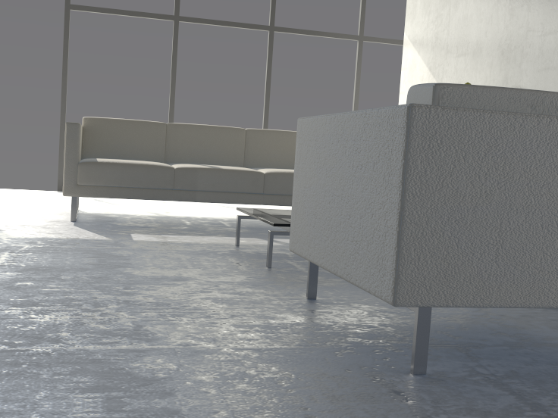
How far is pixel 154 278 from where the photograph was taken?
2.40 metres

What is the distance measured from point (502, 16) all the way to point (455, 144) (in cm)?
355

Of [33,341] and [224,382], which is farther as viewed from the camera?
[33,341]

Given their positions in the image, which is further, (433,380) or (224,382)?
(433,380)

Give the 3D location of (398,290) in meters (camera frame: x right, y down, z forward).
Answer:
(0.26, 0.18, 1.46)

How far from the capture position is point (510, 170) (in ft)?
4.94

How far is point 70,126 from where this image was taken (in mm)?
3903

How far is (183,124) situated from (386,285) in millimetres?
3394

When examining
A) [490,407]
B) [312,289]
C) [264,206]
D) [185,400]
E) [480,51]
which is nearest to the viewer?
[185,400]

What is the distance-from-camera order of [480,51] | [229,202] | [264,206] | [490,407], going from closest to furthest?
[490,407] < [229,202] < [480,51] < [264,206]

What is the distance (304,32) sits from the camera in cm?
685

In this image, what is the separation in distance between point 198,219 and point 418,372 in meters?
3.19

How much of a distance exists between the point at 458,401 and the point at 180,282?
1.24 meters

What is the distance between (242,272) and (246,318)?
0.73m

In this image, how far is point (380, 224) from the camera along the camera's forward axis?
1.54 m

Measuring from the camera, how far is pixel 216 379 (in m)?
1.37

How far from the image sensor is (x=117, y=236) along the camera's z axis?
3445mm

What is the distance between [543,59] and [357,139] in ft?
9.72

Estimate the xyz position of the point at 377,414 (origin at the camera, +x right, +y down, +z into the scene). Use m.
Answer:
(0.18, 0.38, 1.25)

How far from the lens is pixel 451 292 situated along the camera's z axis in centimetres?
149

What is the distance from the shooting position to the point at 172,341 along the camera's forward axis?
1.63m

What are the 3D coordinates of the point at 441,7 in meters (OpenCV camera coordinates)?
(1.29, -1.61, 5.42)

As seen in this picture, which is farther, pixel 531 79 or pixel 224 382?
pixel 531 79
